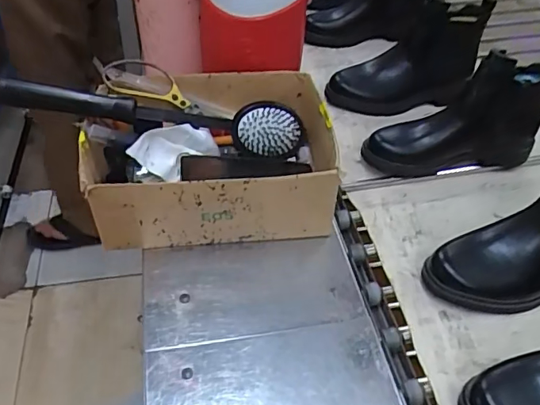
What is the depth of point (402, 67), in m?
0.755
